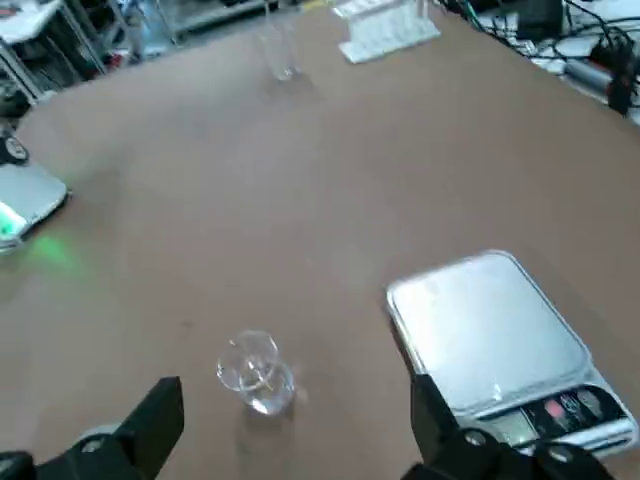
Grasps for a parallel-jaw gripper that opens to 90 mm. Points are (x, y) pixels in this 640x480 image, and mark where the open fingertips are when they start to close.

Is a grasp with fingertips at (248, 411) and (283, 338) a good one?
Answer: Yes

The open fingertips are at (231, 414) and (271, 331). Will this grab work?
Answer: Yes

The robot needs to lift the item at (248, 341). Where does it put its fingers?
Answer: [[232, 409], [276, 337]]

